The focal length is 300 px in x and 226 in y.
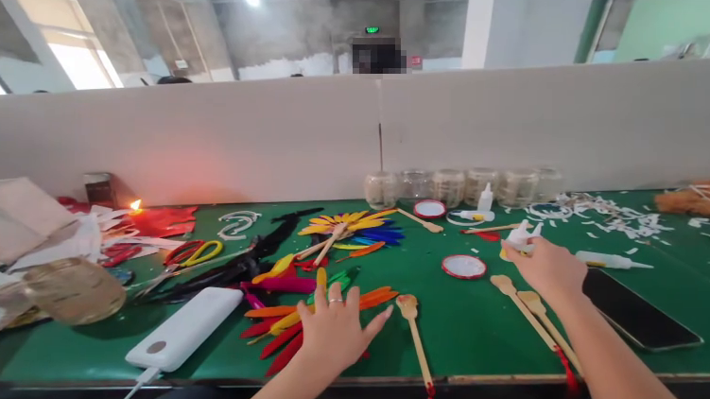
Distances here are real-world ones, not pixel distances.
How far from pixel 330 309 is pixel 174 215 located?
0.706 meters

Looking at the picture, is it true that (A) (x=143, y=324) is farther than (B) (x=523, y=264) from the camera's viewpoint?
Yes

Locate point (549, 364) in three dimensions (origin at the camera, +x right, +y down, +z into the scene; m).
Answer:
(0.224, 0.252, 0.312)

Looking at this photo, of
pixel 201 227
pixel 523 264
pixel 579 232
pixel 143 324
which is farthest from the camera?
pixel 201 227

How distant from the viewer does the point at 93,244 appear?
0.692 m

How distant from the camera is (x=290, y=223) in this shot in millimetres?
733

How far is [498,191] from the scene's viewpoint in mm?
726

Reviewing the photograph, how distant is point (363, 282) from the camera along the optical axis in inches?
18.96

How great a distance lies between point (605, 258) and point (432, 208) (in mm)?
342

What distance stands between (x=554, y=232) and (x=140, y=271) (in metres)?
0.847

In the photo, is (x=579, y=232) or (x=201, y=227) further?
(x=201, y=227)

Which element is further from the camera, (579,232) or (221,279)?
(579,232)

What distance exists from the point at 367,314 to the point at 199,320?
9.16 inches

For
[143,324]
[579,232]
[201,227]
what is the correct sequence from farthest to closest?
[201,227], [579,232], [143,324]

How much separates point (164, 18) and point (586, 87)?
275.54 inches

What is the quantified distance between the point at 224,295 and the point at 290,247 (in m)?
0.182

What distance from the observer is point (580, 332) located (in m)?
0.282

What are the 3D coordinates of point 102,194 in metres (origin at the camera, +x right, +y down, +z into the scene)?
(-0.691, -0.014, 0.854)

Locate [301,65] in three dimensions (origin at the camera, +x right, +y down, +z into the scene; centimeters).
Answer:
(-112.6, -379.7, 680.4)

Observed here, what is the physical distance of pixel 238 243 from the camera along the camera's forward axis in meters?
0.662

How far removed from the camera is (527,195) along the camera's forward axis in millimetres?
727

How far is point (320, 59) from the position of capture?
701.0 cm

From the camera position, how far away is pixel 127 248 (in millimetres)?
673
